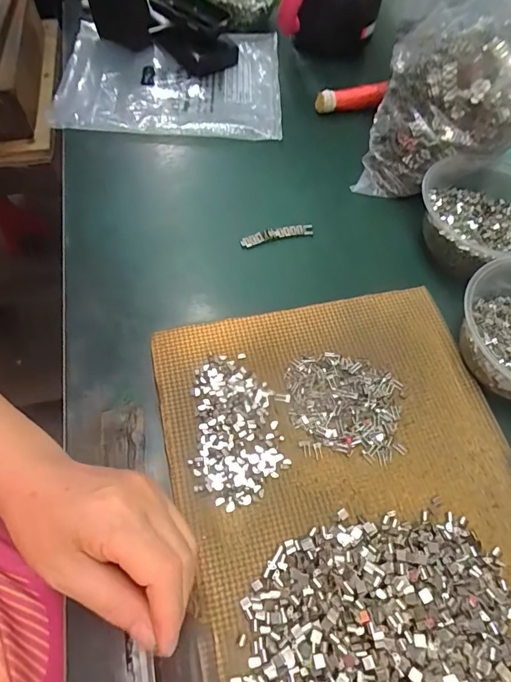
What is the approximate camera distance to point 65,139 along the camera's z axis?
50.3 centimetres

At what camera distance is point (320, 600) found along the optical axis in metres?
0.278

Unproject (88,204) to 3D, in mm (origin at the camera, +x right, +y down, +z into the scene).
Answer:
(-179, -146, 469)

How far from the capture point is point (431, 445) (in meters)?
0.348

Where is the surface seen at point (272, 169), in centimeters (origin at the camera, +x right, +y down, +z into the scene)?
(1.8, -18.6, 47.5)

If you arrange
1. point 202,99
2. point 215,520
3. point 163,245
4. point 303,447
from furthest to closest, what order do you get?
point 202,99 → point 163,245 → point 303,447 → point 215,520

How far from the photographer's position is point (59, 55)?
2.119 feet

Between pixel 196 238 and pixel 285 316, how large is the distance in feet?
0.432

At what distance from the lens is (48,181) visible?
0.518 metres

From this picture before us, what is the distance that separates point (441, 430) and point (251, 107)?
42.9 centimetres

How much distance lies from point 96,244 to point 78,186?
0.088 meters

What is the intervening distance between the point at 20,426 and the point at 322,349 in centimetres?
23.9

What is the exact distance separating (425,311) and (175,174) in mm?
302

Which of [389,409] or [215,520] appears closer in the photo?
[215,520]

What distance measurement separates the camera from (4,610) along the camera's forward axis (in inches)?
12.65

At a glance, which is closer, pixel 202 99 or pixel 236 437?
pixel 236 437

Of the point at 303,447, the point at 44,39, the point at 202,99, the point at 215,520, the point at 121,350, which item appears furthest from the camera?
the point at 44,39

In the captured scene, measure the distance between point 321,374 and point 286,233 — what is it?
0.165m

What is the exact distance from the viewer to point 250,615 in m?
0.278

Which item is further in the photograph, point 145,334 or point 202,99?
point 202,99

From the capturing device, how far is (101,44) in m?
0.572

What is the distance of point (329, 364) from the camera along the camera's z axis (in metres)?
0.370

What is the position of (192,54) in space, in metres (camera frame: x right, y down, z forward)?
(-0.078, -0.358, 0.547)
